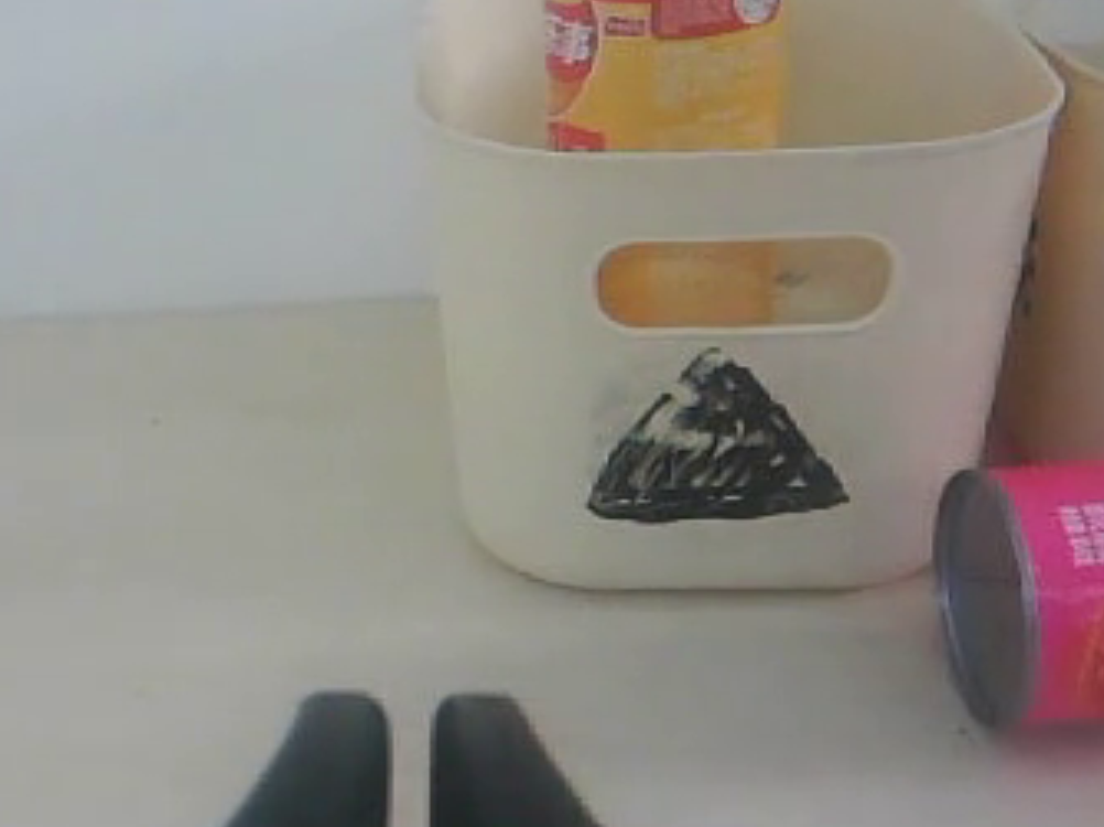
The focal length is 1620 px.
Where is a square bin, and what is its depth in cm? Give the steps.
Pixel: (662, 431)
Edges: (437, 264), (1019, 264)
Apparent size = 1019 - 437 = 582 px
True size ~ 15.9 cm
Distance from the camera = focal length * true size / apparent size = 1620 * 15.9 / 582 = 44.3 cm
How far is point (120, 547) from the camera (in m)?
0.530
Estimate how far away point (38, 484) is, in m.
0.570
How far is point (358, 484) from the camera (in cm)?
56.0
